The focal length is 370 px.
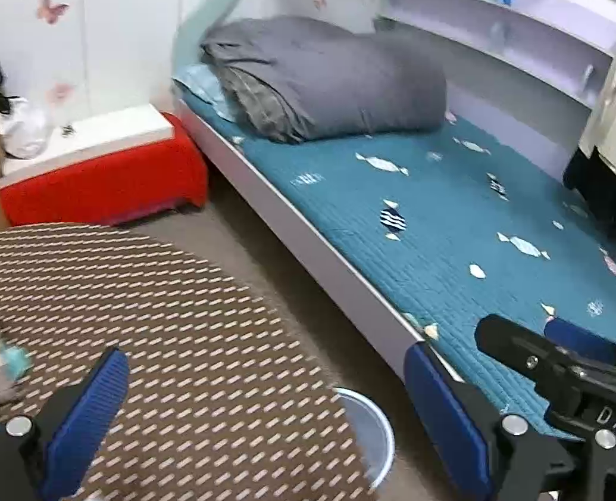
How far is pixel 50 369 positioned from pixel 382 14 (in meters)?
2.164

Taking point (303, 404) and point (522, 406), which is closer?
point (303, 404)

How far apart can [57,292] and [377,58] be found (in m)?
1.280

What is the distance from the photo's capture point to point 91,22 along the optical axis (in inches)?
39.81

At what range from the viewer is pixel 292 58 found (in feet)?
3.585

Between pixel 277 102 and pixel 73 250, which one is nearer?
pixel 73 250

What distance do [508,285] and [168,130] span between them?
119.7 cm

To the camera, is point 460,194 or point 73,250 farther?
point 460,194

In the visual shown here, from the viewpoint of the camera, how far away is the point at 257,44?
1.179 meters

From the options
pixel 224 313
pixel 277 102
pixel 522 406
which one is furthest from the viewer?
pixel 277 102

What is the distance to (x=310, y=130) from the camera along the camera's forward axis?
3.650 ft

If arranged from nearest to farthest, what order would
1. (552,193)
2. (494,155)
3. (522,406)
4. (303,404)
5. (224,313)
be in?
(303,404)
(224,313)
(522,406)
(552,193)
(494,155)

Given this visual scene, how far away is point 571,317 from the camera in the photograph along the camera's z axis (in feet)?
2.401

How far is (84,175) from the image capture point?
41.98 inches

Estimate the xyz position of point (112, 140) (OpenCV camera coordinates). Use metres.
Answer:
(-0.679, -0.389, 1.114)

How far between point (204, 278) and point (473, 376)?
21.15 inches

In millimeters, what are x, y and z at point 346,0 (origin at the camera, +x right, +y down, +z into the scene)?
(237, -1296, 1589)

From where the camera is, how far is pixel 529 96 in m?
1.311

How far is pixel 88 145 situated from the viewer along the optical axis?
1.077 metres

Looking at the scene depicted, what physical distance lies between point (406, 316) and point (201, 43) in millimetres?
1324

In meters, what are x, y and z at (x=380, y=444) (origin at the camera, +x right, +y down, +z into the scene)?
(0.160, 0.400, 0.680)

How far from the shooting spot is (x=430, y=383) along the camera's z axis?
96mm

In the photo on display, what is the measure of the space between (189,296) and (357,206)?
69.7 centimetres
